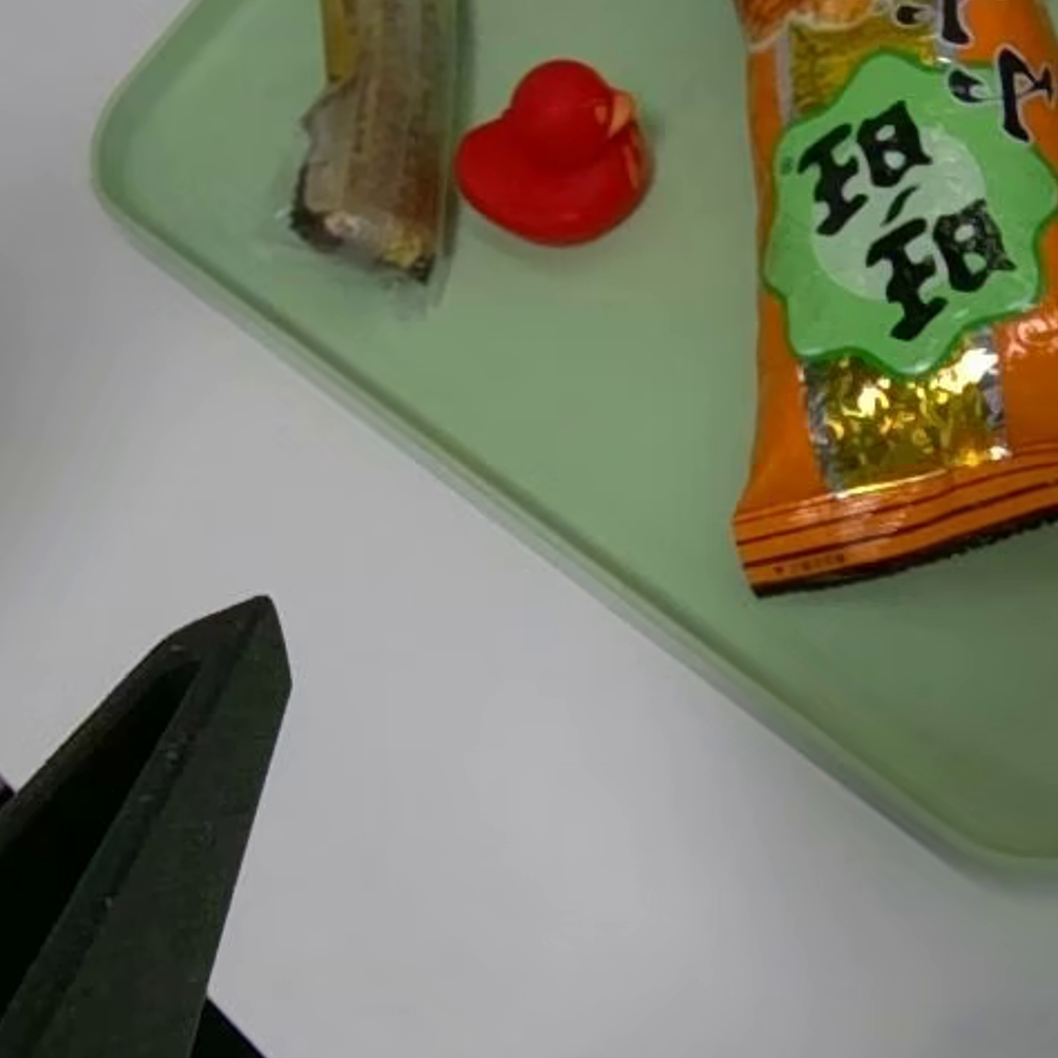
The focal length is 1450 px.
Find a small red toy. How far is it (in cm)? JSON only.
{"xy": [556, 164], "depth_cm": 37.5}
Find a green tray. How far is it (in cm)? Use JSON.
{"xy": [1014, 681], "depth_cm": 33.1}
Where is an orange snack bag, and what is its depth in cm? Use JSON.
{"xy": [974, 414], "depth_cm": 31.9}
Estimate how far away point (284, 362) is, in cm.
41.6
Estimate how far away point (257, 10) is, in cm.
45.8
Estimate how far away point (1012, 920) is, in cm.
31.9
